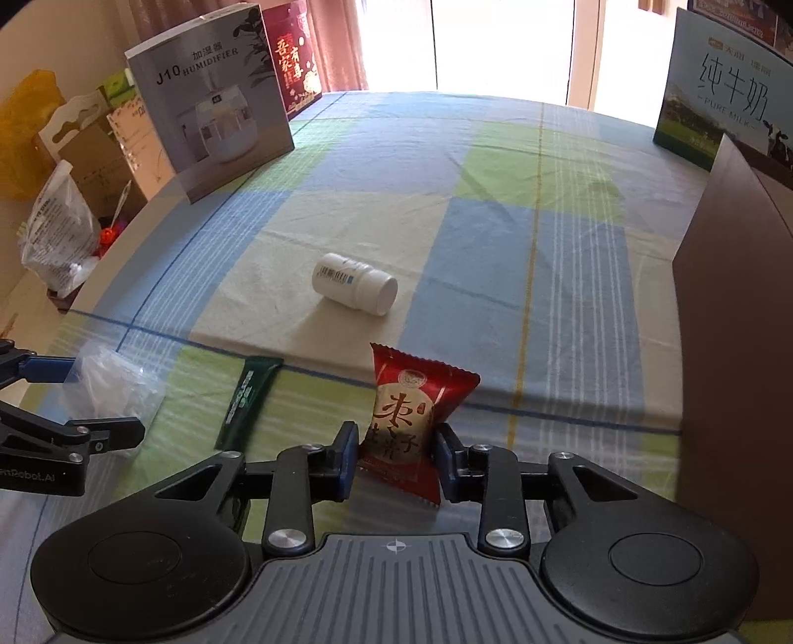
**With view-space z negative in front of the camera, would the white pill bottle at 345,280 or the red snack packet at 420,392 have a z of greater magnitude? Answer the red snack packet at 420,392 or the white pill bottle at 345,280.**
the white pill bottle

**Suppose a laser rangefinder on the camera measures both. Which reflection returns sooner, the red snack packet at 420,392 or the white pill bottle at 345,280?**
the red snack packet

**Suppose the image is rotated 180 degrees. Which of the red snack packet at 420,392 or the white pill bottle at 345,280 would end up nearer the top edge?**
the red snack packet

